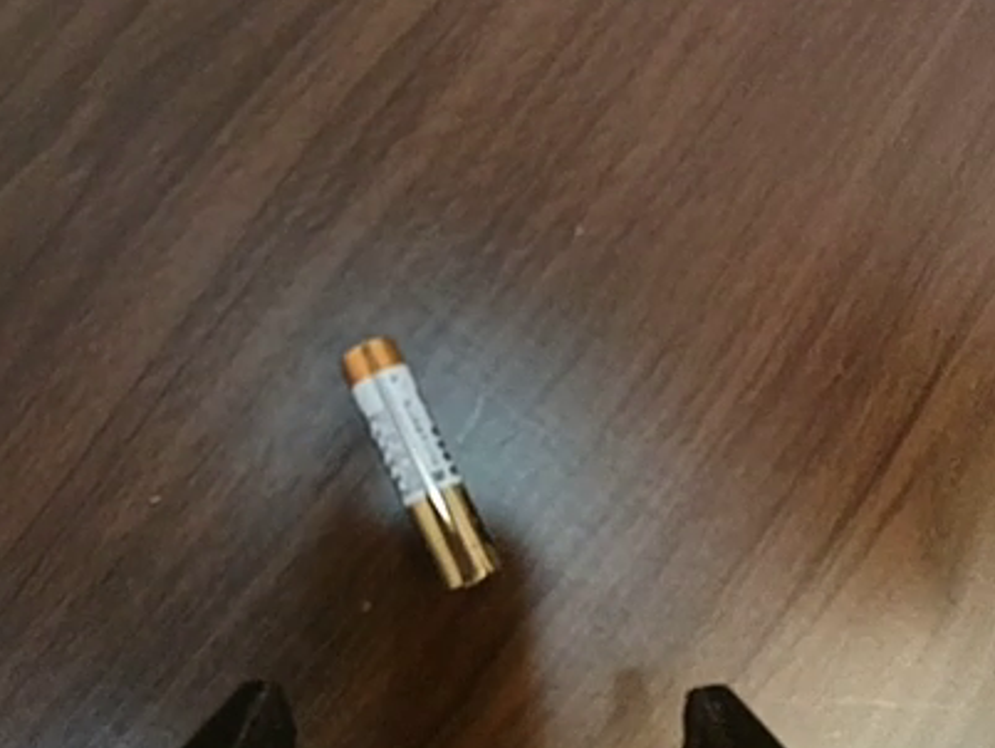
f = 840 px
### Find the battery and give the pixel. Don't guess: give "NOT_FOUND" if it isn't shown.
(422, 461)

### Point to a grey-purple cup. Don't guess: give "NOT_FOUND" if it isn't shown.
NOT_FOUND

### Give the pixel coordinates of the table. Don't guess: give "NOT_FOUND" if it isn't shown.
(852, 48)

